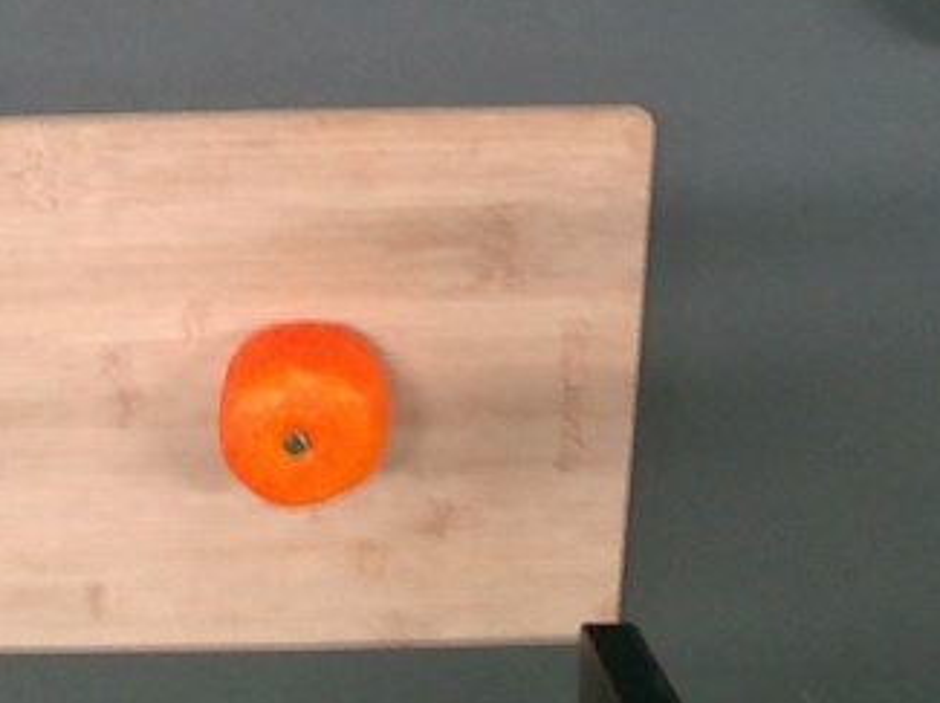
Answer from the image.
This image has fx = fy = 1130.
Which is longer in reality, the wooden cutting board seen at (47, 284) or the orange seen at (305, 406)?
The wooden cutting board
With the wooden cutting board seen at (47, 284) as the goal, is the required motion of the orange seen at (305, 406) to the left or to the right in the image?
Left
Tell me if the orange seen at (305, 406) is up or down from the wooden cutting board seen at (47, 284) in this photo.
Down
